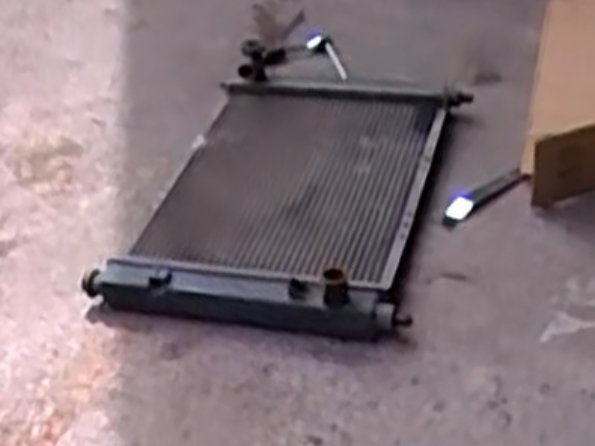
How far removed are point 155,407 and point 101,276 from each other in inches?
8.73

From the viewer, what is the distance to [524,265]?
1.43 m

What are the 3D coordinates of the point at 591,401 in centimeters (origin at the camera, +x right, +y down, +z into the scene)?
(31.8, 19.4, 121.2)

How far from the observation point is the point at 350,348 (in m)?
1.31

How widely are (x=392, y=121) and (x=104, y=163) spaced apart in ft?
1.52

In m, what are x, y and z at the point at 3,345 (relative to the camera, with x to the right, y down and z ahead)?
(-0.368, 0.154, 1.347)

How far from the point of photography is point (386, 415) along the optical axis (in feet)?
4.02

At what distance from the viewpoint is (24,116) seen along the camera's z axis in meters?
1.89

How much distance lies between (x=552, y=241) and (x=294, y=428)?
1.587 feet

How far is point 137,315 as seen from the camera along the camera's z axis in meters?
1.38

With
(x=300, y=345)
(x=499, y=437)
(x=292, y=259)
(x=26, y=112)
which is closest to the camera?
(x=499, y=437)

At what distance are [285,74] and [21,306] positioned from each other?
69.8 cm

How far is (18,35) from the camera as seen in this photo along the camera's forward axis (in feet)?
6.98

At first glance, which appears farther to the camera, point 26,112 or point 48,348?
point 26,112

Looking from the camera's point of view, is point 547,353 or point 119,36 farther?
point 119,36

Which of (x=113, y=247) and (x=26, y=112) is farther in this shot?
(x=26, y=112)

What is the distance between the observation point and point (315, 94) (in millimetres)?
1805

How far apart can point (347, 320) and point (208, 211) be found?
0.36m

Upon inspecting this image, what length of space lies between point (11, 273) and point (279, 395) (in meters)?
0.44

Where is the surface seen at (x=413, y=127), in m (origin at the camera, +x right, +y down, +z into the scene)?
(0.182, -0.151, 1.730)

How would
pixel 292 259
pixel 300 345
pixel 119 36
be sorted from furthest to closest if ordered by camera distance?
pixel 119 36 → pixel 292 259 → pixel 300 345

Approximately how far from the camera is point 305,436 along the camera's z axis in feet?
3.94

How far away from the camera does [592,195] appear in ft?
5.05
